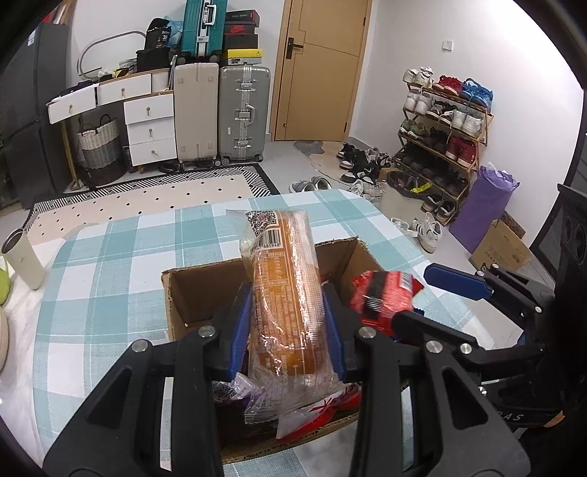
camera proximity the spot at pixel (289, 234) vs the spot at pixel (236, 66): the spot at pixel (289, 234)
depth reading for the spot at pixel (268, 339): 111 mm
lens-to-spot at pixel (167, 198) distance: 1400 mm
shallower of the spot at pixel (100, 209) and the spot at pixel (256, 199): the spot at pixel (256, 199)
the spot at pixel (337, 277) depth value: 345 mm
